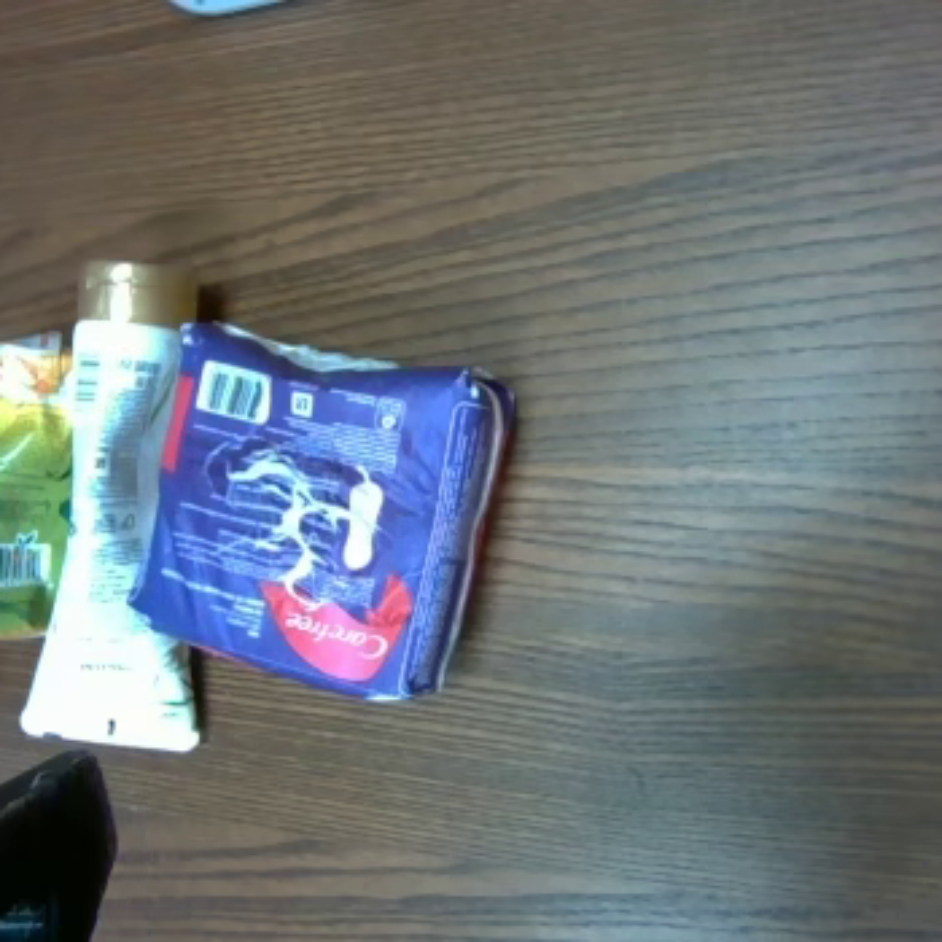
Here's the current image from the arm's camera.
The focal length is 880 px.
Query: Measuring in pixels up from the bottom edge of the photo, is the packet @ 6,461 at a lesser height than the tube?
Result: no
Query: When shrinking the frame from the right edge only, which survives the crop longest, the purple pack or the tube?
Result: the tube
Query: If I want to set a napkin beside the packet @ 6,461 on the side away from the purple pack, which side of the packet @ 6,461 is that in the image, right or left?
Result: left
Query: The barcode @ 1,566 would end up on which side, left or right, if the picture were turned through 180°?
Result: right
